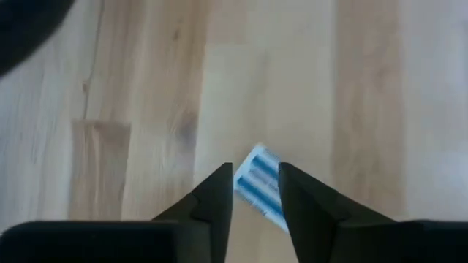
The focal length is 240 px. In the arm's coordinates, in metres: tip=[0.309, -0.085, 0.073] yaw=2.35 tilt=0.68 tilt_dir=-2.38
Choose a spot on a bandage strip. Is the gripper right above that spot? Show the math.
Bandage strip: at (257, 185)
Spot straight below the gripper: (251, 184)
Error right in the picture ≈ 0.004 m
Error up in the picture ≈ 0.000 m
Picture right, in the arm's axes = (cos(yaw), sin(yaw)) = (cos(2.35), sin(2.35)) = (-0.703, 0.711)
Picture up, in the arm's axes = (-sin(yaw), cos(yaw)) = (-0.711, -0.703)
Move = error right * picture right + error up * picture up = 0.004 * (-0.703, 0.711) + 0.000 * (-0.711, -0.703) = (-0.003, 0.003) m
Goal = tip + move = (0.309, -0.085) + (-0.003, 0.003) = (0.306, -0.082) m
Distance to move = sqrt((-0.003)^2 + 0.003^2) = 0.004 m
Lined up (within 0.02 m)? 0.004 < 0.02, so yes
